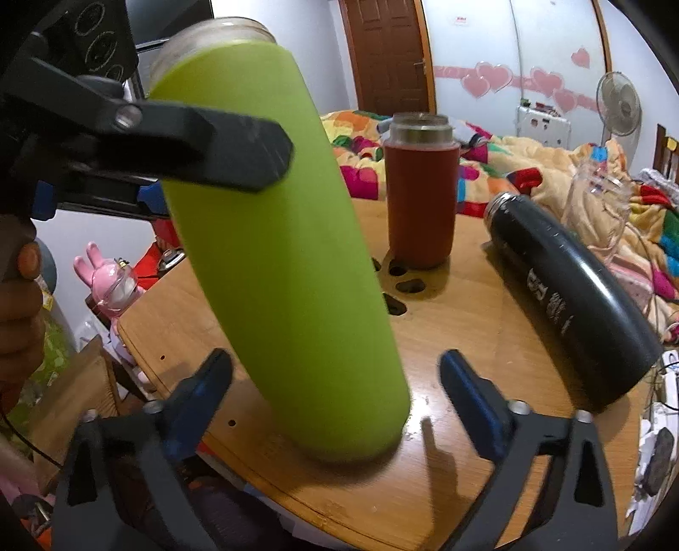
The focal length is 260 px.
pixel of the green cup:
(280,237)
